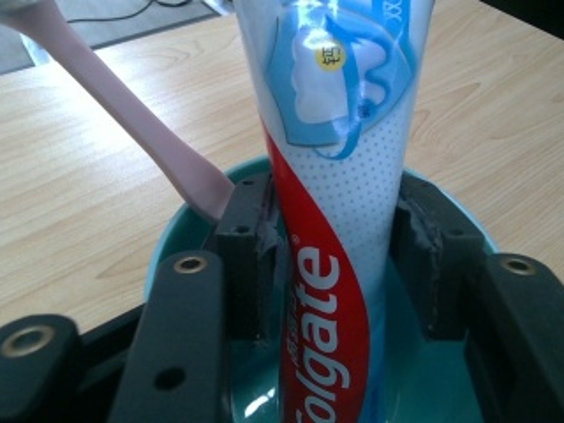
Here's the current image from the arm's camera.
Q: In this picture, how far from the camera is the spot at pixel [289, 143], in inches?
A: It's 2.8 inches away.
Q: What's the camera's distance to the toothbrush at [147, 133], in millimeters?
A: Maybe 80 millimeters.
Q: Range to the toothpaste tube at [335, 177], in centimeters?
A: 7.2 centimeters, roughly.
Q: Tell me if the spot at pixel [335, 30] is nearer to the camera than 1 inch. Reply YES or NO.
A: NO.
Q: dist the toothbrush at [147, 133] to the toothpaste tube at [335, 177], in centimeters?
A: 3.9 centimeters
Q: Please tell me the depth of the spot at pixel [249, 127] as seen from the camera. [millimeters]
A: Looks like 275 millimeters.
